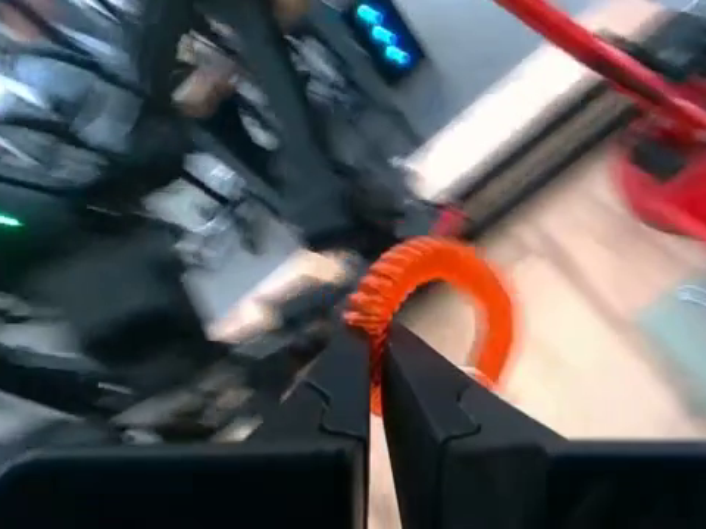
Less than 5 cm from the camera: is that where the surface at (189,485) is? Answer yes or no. yes
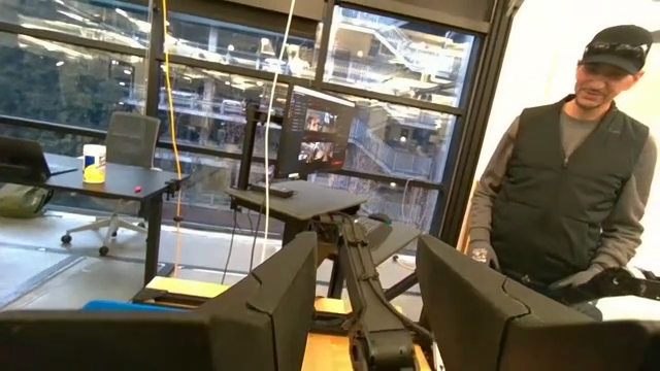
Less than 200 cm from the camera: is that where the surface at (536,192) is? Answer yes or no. yes
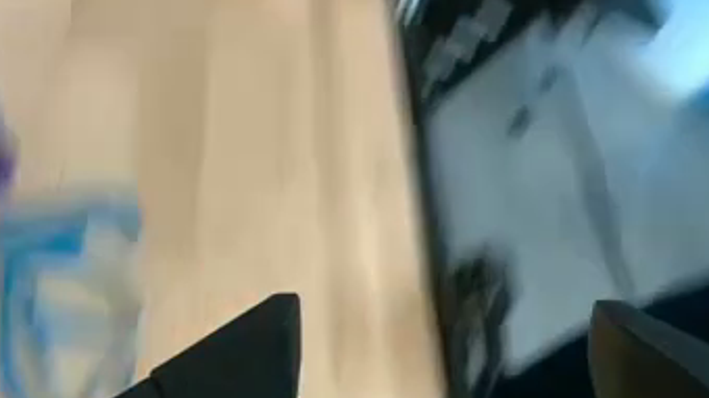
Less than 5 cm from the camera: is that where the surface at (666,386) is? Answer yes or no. no
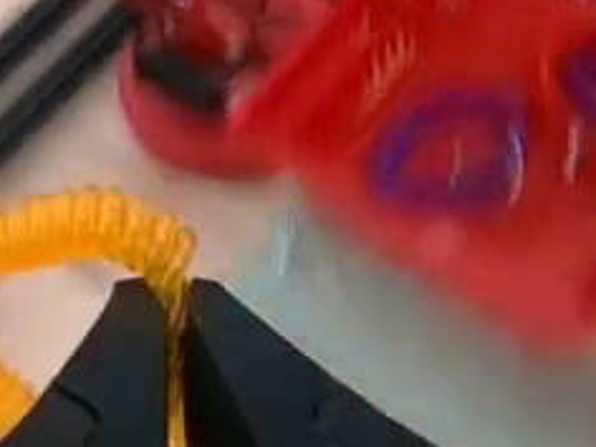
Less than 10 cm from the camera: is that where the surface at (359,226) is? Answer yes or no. no
